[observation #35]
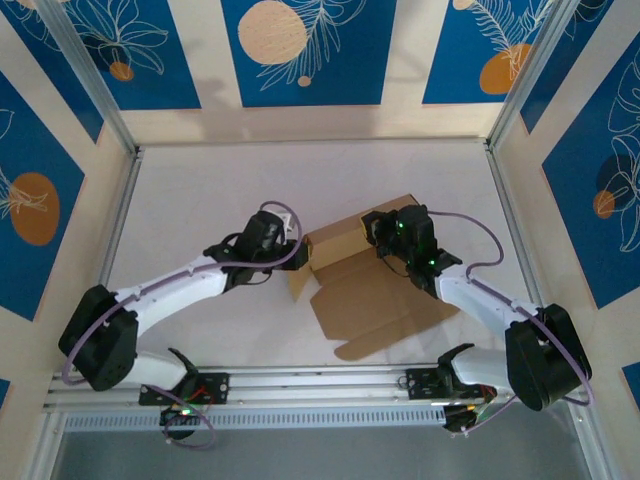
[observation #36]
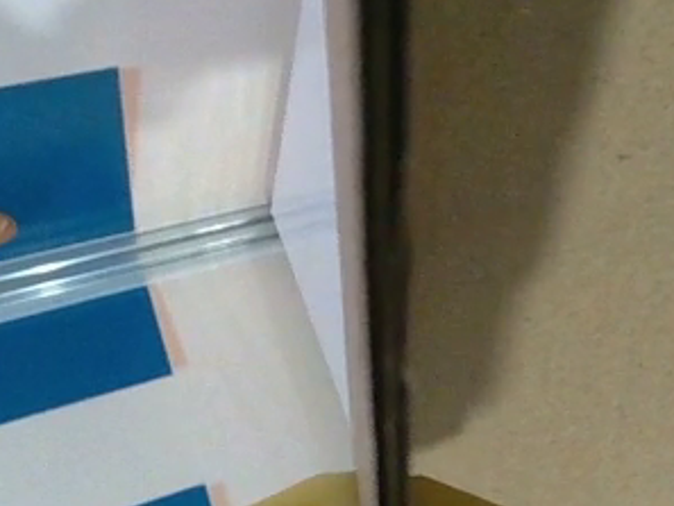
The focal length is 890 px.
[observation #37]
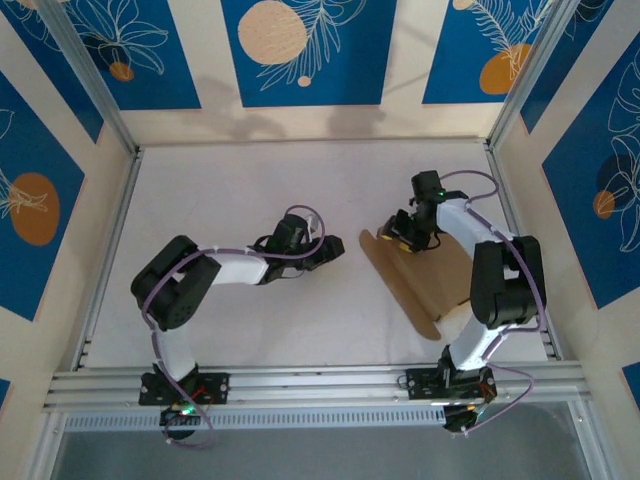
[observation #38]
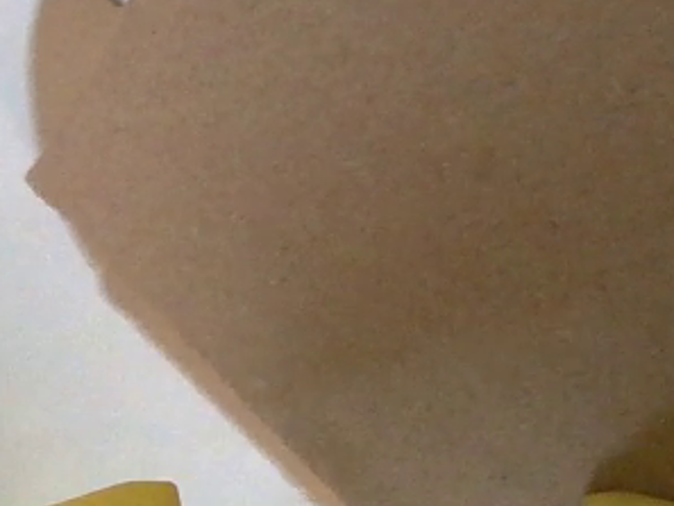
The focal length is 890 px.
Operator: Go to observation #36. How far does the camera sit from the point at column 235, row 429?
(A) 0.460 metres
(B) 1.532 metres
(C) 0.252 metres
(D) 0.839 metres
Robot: D
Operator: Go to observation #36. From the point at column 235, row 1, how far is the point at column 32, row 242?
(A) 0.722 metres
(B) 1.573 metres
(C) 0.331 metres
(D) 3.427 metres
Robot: C
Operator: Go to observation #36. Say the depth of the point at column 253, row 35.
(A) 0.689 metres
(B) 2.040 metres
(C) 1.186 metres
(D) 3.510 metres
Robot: A
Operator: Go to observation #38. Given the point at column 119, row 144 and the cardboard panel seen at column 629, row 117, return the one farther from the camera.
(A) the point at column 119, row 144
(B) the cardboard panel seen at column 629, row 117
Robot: A
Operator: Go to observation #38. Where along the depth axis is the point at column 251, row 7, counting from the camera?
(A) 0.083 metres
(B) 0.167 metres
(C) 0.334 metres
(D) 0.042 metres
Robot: A
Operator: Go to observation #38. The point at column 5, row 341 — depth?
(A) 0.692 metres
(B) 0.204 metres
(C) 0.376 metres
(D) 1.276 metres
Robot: B
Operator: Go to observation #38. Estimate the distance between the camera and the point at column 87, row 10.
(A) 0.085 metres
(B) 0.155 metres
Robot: B
